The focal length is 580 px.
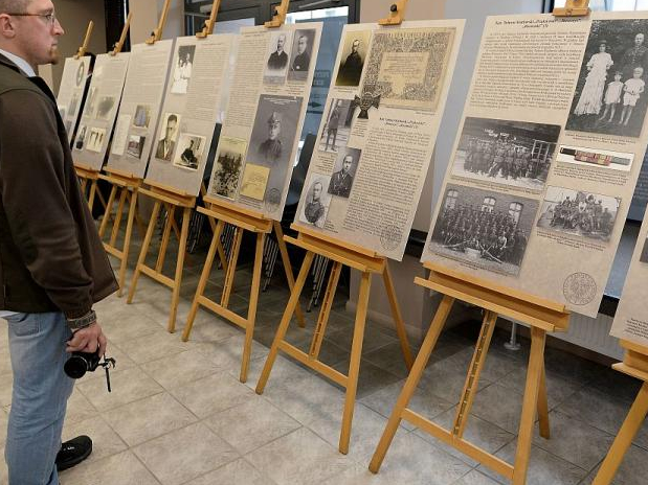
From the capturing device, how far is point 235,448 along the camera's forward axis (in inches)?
93.8

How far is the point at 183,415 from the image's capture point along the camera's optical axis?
2.62 metres

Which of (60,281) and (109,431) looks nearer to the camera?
(60,281)

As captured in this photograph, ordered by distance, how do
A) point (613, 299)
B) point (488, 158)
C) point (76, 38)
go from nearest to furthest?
1. point (488, 158)
2. point (613, 299)
3. point (76, 38)

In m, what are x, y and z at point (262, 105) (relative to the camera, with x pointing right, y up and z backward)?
(-0.32, 0.70, -2.95)

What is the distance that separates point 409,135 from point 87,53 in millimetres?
4696

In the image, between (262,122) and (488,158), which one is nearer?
(488,158)

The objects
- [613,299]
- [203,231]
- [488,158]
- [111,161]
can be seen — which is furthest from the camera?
[203,231]

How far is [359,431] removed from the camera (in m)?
2.52

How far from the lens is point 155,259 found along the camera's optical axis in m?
4.98

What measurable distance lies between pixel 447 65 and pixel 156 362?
2137 mm

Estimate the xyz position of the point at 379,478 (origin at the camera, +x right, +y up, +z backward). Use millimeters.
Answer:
(213, -905, -2212)

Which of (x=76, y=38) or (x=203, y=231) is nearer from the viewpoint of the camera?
(x=203, y=231)

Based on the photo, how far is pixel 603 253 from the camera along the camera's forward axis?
171cm

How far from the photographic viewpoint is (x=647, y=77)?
1677 millimetres

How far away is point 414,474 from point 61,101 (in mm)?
4751

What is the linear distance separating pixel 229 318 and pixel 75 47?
21.1ft

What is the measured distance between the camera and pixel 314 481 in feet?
7.19

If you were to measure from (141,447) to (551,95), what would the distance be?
2059 millimetres

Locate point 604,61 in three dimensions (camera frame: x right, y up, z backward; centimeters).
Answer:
(86, 56, -174)

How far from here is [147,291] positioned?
4244 millimetres

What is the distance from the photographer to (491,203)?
1.96 metres

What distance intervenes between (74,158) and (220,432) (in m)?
3.20
